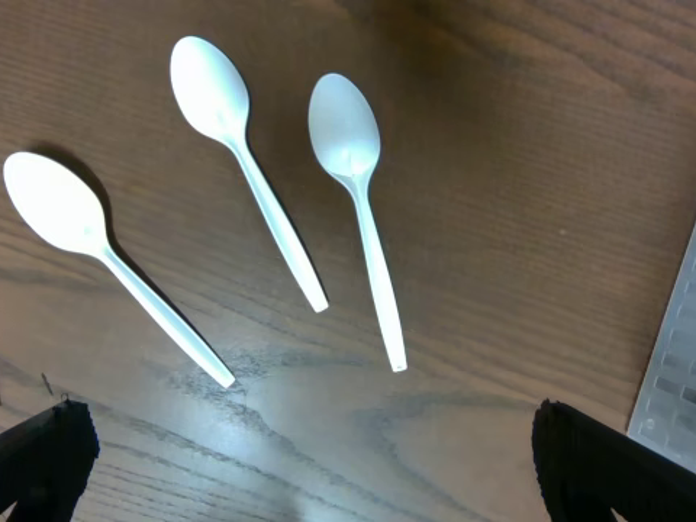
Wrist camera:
Tell me the end-effector-frame translation to the white utensil @ column 212, row 99. Answer: left: 5.2cm; up: 3.9cm; forward: 19.8cm
For alignment with the white plastic spoon @ column 54, row 200, what lateral step should the arm take? Answer: left: 13.8cm
After a 30cm push forward along its pointing axis, is the end effector still shy of the white plastic spoon @ column 54, row 200? Answer: no
